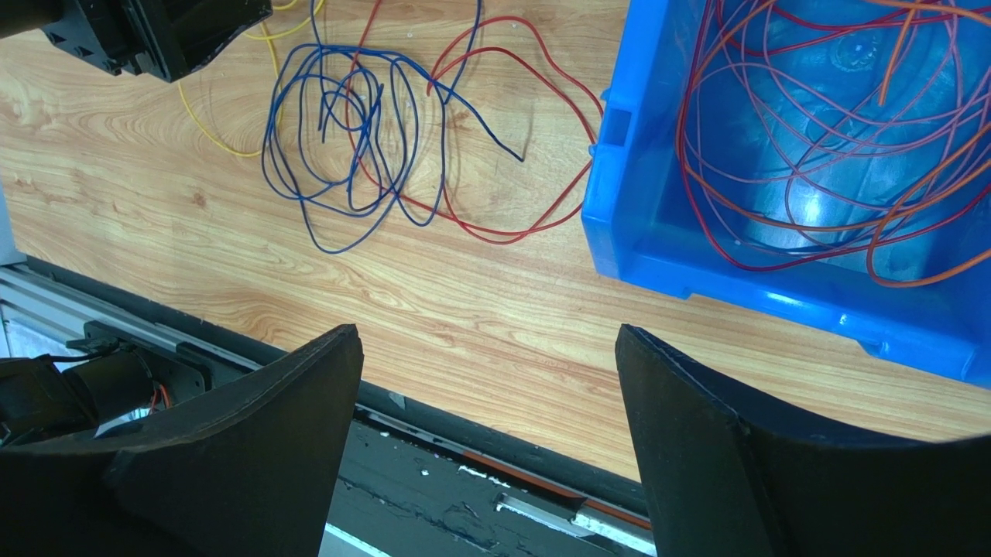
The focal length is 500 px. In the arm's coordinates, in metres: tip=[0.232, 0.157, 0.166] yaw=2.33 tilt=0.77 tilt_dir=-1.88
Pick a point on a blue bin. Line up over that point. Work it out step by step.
Blue bin: pixel (652, 249)
Where the gripper would land: (604, 251)
Gap right in the picture ≈ 0.032 m
Gap up in the picture ≈ 0.010 m
Picture right, in the arm's axes = (cos(yaw), sin(yaw)) = (cos(2.33), sin(2.33)) = (-0.688, 0.725)
Picture up, in the arm's axes = (-sin(yaw), cos(yaw)) = (-0.725, -0.688)
Move = gap right × picture right + gap up × picture up = 0.032 × (-0.688, 0.725) + 0.010 × (-0.725, -0.688) = (-0.029, 0.016) m
New position = tip + move = (0.232, 0.157) + (-0.029, 0.016) = (0.203, 0.173) m
Distance to move = √((-0.029)² + 0.016²) = 0.033 m
Lined up already (within 0.02 m)? 0.033 ≥ 0.02, so no
